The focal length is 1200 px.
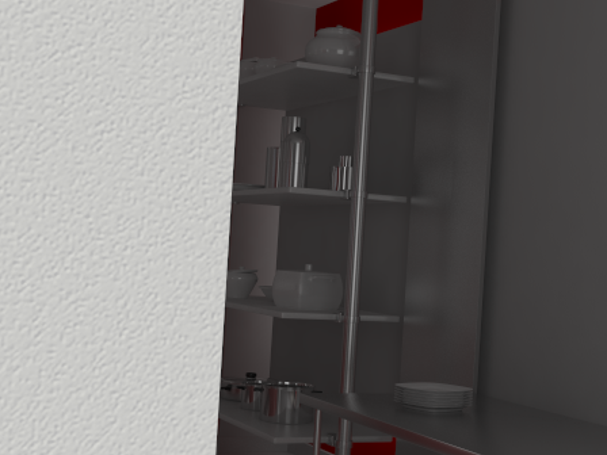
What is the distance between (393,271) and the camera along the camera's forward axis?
17.3 feet

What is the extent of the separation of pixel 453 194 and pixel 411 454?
1.08 m

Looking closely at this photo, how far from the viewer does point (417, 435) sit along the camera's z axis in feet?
11.0

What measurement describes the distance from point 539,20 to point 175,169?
3700 mm

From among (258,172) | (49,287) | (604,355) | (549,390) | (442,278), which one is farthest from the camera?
(258,172)

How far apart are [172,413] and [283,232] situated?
573 cm

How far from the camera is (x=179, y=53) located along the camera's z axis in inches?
31.5

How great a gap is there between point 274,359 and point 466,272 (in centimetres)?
221

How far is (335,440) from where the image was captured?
16.0 ft

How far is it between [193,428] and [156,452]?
28 mm

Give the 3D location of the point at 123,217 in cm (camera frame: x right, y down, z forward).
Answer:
(-11, -1, 79)

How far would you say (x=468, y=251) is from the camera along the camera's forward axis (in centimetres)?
454

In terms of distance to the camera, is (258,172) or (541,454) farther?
(258,172)

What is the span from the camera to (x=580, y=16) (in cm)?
407

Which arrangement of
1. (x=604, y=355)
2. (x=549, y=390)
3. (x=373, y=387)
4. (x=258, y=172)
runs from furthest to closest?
1. (x=258, y=172)
2. (x=373, y=387)
3. (x=549, y=390)
4. (x=604, y=355)

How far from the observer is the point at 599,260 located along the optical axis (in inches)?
152

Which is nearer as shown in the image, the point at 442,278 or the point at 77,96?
the point at 77,96

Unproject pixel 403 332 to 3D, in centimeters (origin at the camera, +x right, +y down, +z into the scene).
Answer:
(42, 44, 499)

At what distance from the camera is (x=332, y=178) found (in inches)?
202

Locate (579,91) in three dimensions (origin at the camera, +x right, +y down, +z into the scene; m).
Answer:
(0.94, -0.47, 4.05)

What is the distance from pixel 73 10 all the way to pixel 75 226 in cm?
14

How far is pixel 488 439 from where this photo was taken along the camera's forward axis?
3301 mm
